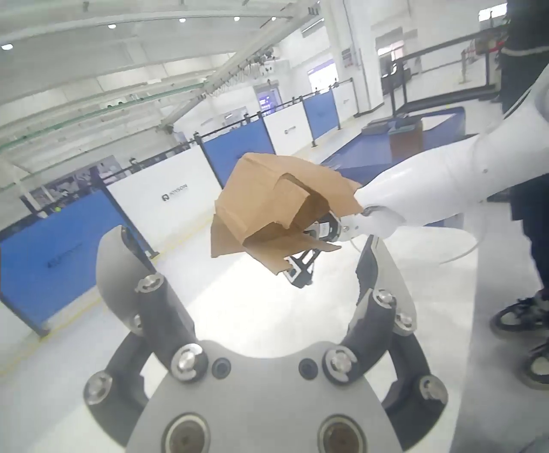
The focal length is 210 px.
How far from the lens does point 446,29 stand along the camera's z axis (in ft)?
14.217

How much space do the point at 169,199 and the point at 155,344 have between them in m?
3.517

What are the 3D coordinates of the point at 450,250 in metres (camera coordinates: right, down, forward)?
(0.401, 0.053, 0.429)

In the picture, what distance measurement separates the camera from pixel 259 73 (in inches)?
234.31

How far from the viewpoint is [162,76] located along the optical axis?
15.552 ft

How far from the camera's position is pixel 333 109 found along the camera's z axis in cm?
501.7

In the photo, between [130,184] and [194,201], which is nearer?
[130,184]

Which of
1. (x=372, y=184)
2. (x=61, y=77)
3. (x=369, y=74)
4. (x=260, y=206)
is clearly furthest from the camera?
(x=369, y=74)

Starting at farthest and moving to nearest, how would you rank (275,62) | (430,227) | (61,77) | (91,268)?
(275,62) → (61,77) → (91,268) → (430,227)

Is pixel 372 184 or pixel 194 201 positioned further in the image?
pixel 194 201

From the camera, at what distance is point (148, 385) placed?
419mm

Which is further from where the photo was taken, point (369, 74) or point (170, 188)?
point (369, 74)

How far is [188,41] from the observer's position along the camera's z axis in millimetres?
4515

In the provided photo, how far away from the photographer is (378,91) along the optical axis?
5285 millimetres

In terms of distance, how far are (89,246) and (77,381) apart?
5.233ft

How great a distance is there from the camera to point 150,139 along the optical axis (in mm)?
5015

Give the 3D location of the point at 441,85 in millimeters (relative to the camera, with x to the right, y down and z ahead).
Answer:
(3725, -2986, 4025)

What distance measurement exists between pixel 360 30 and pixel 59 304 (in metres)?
7.685

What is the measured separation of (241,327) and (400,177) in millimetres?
432

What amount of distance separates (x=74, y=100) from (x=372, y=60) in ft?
21.993

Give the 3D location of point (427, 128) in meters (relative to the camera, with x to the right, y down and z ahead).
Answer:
(0.562, -0.343, 0.685)

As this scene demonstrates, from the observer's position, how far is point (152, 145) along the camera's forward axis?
5043 millimetres

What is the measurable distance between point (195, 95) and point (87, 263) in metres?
4.996
